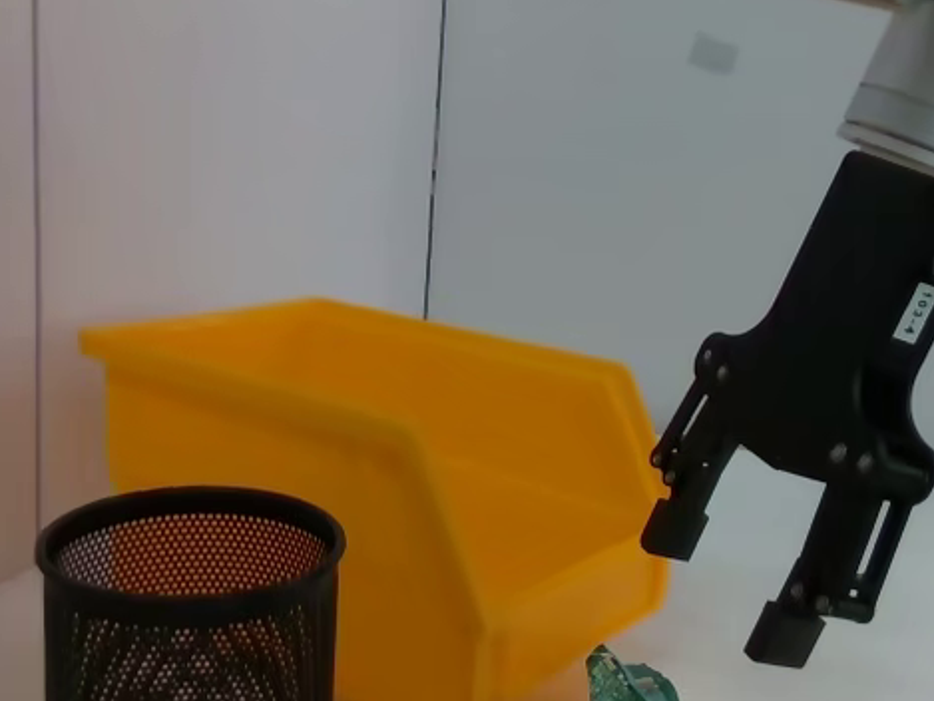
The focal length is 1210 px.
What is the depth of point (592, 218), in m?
0.844
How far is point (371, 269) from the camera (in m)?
0.816
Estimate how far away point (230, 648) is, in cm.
30.4
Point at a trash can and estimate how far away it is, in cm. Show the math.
Pixel: (144, 676)
Endpoints: (46, 644), (333, 644)
Apparent span = 333 - 46 = 287 px
True span ≈ 7.4 cm
Depth = focal length * true span / apparent span = 1210 * 7.4 / 287 = 31.2 cm
